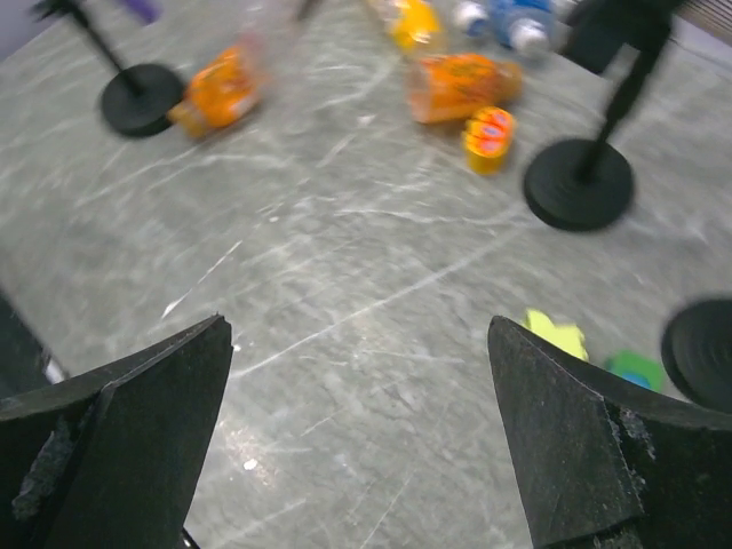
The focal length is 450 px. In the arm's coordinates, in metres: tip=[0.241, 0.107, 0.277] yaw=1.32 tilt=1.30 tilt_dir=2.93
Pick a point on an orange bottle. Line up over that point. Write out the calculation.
Orange bottle: at (448, 86)
Going straight down, the gripper lands at: (406, 418)
Offset right in the image ≈ 0.053 m
Offset up in the image ≈ 0.311 m
Image right, in the arm's axes = (cos(yaw), sin(yaw)) = (cos(1.32), sin(1.32)) = (0.248, 0.969)
Image up, in the arm's axes = (-sin(yaw), cos(yaw)) = (-0.969, 0.248)
Move = offset right × image right + offset up × image up = 0.053 × (0.248, 0.969) + 0.311 × (-0.969, 0.248) = (-0.288, 0.128) m
New position = tip + move = (0.241, 0.107) + (-0.288, 0.128) = (-0.047, 0.235) m
Length of the move = √((-0.288)² + 0.128²) = 0.315 m
Lined up before moving (within 0.02 m)? 0.315 ≥ 0.02, so no
